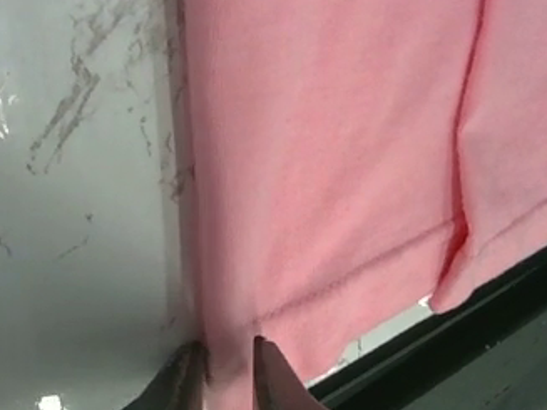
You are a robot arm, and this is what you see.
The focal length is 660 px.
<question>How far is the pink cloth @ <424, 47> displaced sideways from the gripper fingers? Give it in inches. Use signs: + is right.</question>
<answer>1.8</answer>
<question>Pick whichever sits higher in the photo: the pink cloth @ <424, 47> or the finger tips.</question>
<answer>the pink cloth @ <424, 47></answer>
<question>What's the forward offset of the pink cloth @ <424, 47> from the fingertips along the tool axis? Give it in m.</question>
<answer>0.052</answer>
